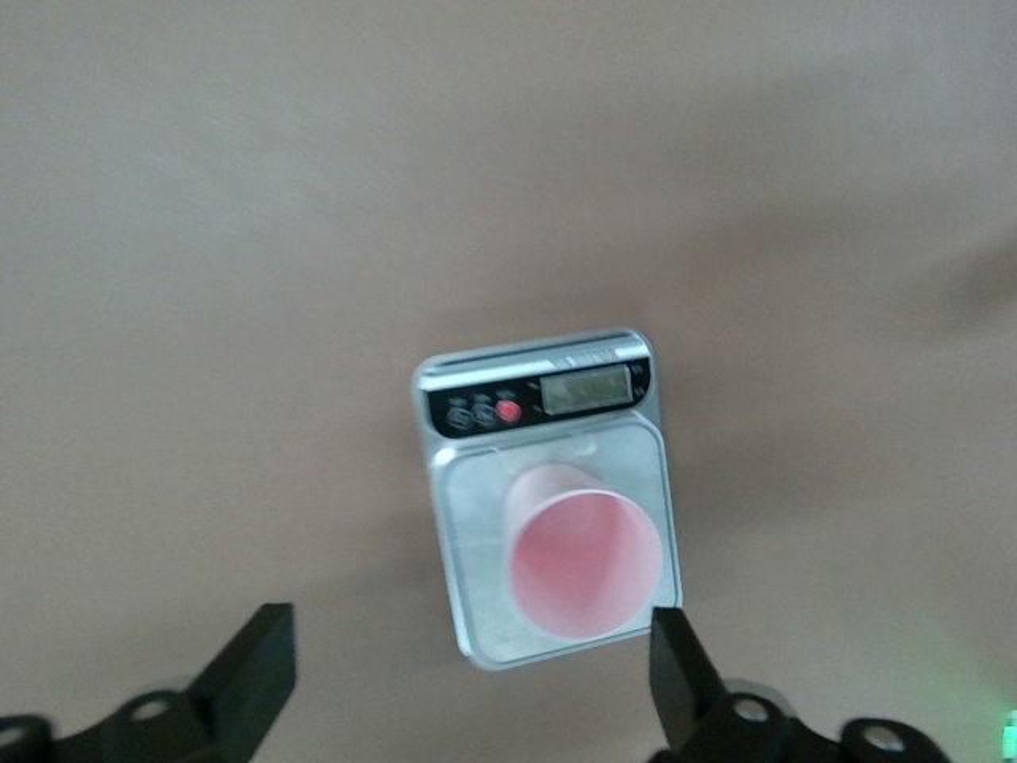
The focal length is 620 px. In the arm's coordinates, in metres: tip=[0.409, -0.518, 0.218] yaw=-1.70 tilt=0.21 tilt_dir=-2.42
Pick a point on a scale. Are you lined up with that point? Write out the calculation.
Scale: pixel (471, 547)
Where the gripper would land: (444, 442)
Error right in the image ≈ 0.012 m
Error up in the image ≈ -0.069 m
Image right, in the arm's axes = (cos(yaw), sin(yaw)) = (cos(-1.70), sin(-1.70)) = (-0.129, -0.992)
Image up, in the arm's axes = (-sin(yaw), cos(yaw)) = (0.992, -0.129)
Move = error right * image right + error up * image up = 0.012 * (-0.129, -0.992) + (-0.069) * (0.992, -0.129) = (-0.070, -0.003) m
Goal = tip + move = (0.409, -0.518) + (-0.070, -0.003) = (0.339, -0.521) m
Distance to move = sqrt((-0.070)^2 + (-0.003)^2) = 0.070 m
Lined up (within 0.02 m)? 0.070 >= 0.02, so no
